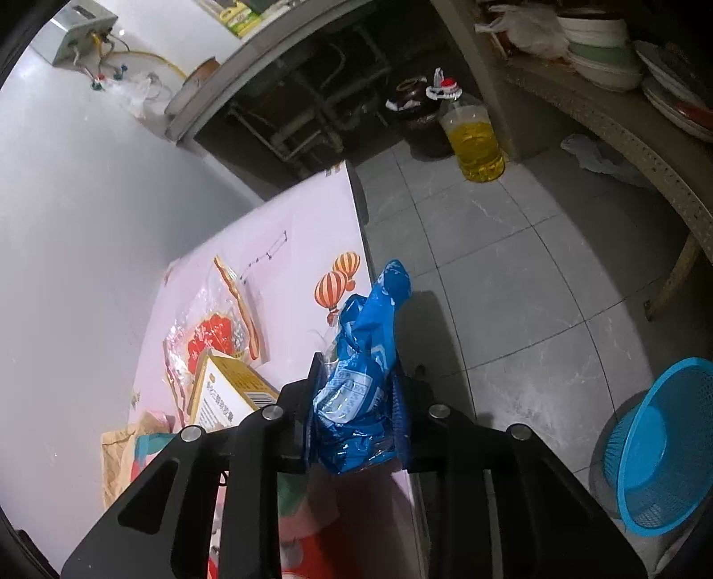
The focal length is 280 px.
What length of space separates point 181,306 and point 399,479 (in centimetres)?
40.8

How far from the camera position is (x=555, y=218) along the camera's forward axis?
567 mm

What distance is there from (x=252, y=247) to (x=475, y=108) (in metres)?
0.732

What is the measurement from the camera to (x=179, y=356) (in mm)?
297

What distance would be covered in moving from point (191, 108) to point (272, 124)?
555 mm

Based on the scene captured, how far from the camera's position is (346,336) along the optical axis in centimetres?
11.1

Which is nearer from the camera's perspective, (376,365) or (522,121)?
(376,365)

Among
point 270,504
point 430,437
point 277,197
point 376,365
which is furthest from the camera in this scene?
point 277,197

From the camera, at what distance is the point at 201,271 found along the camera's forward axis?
38.6 centimetres

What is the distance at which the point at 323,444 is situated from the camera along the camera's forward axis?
0.086m

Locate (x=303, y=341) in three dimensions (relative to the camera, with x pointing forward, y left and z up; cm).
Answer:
(17.6, 3.3, -3.1)

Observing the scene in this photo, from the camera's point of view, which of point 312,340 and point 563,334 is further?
point 563,334

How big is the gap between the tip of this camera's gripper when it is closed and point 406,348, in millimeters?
565

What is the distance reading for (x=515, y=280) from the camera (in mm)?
576

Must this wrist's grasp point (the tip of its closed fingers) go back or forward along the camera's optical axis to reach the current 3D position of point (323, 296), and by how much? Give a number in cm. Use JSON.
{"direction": "forward", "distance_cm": 5.7}

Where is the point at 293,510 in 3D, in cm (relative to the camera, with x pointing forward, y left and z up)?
(8.4, 2.4, -8.7)

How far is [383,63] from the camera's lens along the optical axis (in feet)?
2.754

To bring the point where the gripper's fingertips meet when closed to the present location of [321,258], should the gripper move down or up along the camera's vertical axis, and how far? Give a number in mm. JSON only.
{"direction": "up", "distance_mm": 64}

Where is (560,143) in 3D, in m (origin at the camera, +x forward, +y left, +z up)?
(0.613, -0.692, 0.506)

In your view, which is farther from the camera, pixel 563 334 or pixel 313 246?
pixel 563 334

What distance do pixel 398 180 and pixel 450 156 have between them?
234 mm

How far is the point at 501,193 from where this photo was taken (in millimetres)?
712

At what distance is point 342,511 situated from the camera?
104 millimetres

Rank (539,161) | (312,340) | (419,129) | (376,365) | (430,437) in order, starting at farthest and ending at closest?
1. (419,129)
2. (539,161)
3. (312,340)
4. (376,365)
5. (430,437)

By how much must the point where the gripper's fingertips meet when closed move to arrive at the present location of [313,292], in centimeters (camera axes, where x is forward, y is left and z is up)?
(6.5, 3.0, 3.8)

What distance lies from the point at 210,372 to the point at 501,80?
0.873 m

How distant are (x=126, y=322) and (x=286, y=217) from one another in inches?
20.86
